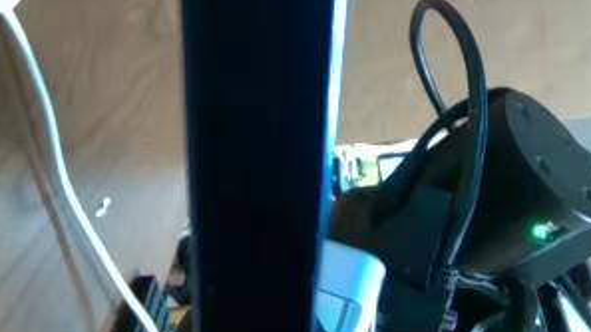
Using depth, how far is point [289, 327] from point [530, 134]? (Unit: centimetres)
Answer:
Somewhere around 19.8 centimetres.
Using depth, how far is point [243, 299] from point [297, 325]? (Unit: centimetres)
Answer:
Somewhere around 0.6 centimetres.
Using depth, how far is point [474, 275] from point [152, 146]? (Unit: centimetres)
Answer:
Somewhere around 60.5 centimetres.
